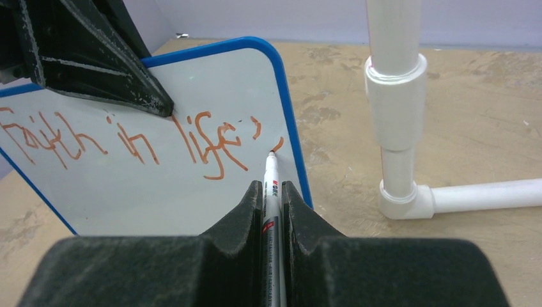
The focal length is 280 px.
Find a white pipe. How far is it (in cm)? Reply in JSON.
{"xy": [511, 194], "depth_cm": 25.1}
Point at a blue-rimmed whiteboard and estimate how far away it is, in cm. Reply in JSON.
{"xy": [134, 173], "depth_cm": 24.4}
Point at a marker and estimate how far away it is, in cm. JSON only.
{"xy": [273, 288], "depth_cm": 9.2}
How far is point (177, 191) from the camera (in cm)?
24.5
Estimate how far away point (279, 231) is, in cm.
11.5
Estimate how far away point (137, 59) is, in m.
0.179
